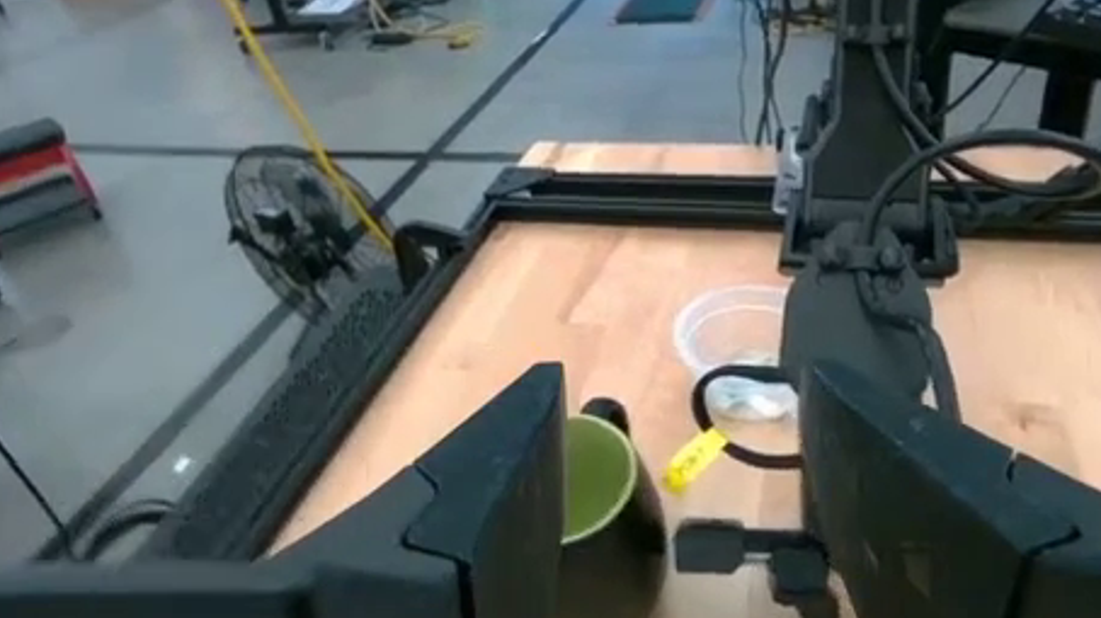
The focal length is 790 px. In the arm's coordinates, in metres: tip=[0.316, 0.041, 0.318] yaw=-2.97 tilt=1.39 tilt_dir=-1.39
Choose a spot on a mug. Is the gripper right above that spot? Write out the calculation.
Mug: at (588, 495)
Where the gripper would land: below the image
Gap right in the image ≈ -0.043 m
Gap up in the image ≈ 0.205 m
Image right, in the arm's axes = (cos(yaw), sin(yaw)) = (cos(-2.97), sin(-2.97)) = (-0.985, -0.171)
Image up, in the arm's axes = (-sin(yaw), cos(yaw)) = (0.171, -0.985)
Move = gap right × image right + gap up × image up = -0.043 × (-0.985, -0.171) + 0.205 × (0.171, -0.985) = (0.077, -0.195) m
New position = tip + move = (0.316, 0.041) + (0.077, -0.195) = (0.393, -0.154) m
Length of the move = √(0.077² + (-0.195)²) = 0.210 m
Lined up (within 0.02 m)? 0.210 ≥ 0.02, so no
